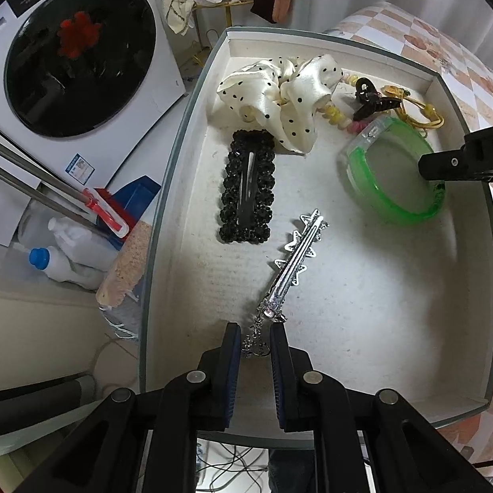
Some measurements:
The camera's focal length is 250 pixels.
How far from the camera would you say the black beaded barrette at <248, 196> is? It's roughly 13.2 centimeters from the lens.
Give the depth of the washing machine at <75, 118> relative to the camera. Close to 44.6 centimeters.
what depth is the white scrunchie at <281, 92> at Estimated at 10.7 centimeters.
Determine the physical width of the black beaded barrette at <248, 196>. Around 2.8 centimeters, I'd say.
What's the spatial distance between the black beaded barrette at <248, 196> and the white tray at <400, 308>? Straight line: 11.1 centimeters.
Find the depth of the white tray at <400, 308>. That's 12.8 centimeters.
